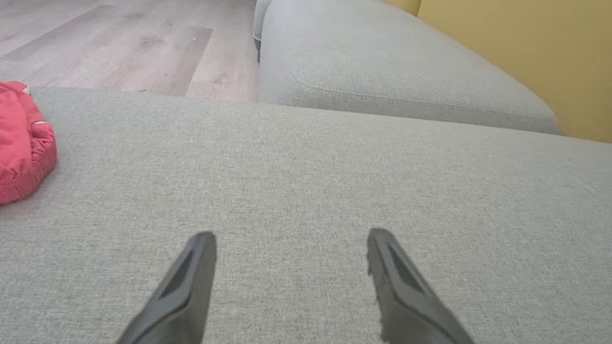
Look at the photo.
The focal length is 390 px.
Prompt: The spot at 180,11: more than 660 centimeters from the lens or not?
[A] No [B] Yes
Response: A

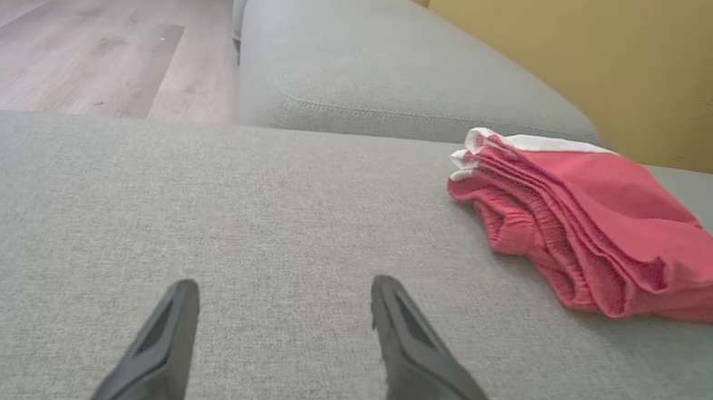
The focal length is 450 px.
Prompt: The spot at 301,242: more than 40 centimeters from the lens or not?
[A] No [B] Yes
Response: A

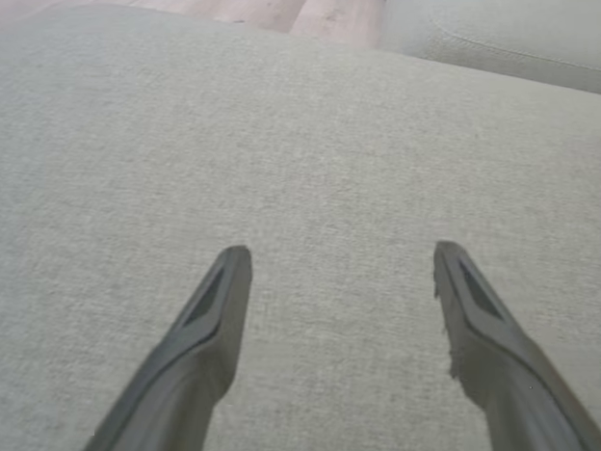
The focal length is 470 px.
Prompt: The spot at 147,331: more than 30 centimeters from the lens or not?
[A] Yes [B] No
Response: B

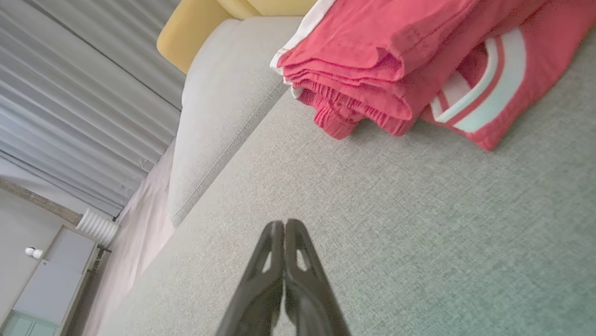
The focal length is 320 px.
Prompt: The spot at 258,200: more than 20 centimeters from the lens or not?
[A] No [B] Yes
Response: B

